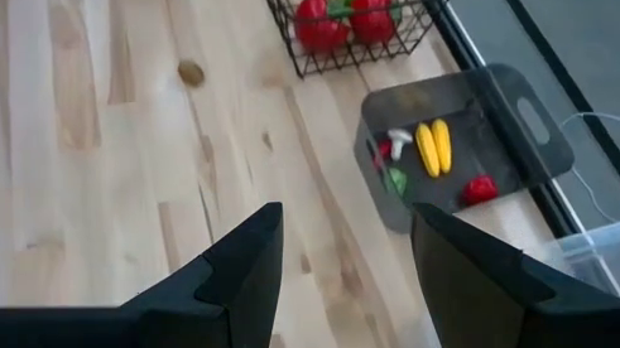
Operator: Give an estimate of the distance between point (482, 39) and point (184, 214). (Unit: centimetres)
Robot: Close to 167.2cm.
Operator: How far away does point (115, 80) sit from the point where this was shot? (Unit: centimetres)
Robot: I'd estimate 47.5cm.
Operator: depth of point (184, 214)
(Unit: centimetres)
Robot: It's 42.1cm away.
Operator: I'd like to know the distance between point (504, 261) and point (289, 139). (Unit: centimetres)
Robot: Around 40.4cm, point to point.
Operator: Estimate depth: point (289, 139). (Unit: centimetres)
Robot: The depth is 46.8cm.
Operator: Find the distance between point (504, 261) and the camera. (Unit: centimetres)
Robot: Roughly 7.2cm from the viewpoint.
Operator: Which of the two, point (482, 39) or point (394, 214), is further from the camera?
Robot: Farther: point (482, 39)
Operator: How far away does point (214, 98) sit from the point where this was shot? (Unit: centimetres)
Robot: Close to 47.9cm.
